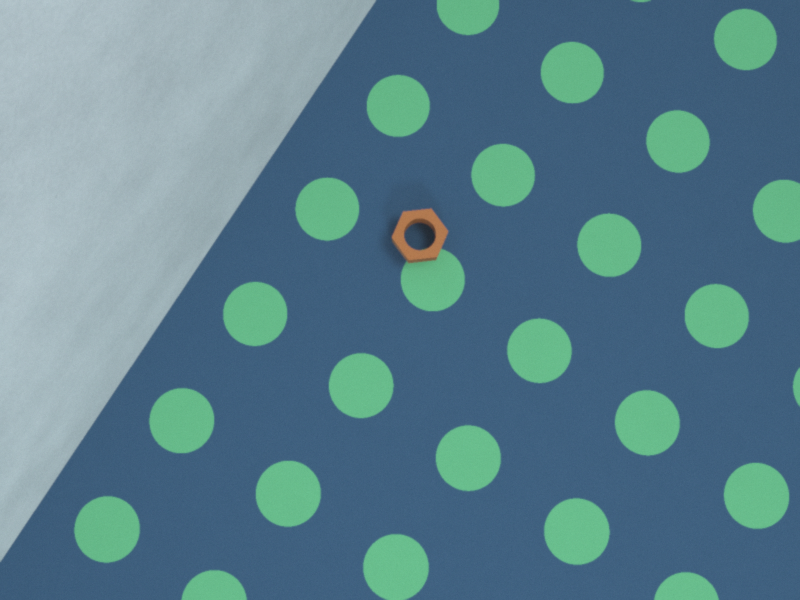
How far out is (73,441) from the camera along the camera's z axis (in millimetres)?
291

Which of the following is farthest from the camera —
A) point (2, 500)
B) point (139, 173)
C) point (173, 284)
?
point (173, 284)

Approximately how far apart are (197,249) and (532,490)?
10.7 centimetres

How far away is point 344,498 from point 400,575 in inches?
0.97

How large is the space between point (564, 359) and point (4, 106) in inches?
7.19

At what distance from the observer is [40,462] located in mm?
273

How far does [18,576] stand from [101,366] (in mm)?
66

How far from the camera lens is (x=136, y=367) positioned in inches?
11.80

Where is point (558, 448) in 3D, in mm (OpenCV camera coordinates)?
(41, 39, 298)

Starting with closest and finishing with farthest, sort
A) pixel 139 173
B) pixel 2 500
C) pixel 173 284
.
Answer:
pixel 139 173, pixel 2 500, pixel 173 284

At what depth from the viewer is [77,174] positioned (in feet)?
0.613

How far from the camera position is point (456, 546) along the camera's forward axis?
0.969 ft

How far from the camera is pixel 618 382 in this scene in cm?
29.9

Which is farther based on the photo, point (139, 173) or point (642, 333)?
point (642, 333)

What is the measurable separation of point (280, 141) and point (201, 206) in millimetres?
43

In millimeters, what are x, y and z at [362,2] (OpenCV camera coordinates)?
(-10, -78, 296)

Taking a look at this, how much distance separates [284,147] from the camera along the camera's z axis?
0.305m

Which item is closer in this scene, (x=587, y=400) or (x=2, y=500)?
(x=2, y=500)

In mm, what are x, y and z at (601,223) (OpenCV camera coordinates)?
(54, -20, 303)

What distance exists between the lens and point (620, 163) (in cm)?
30.5

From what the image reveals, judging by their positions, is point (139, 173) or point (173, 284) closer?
point (139, 173)

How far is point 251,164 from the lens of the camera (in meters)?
0.290

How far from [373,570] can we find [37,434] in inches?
3.66
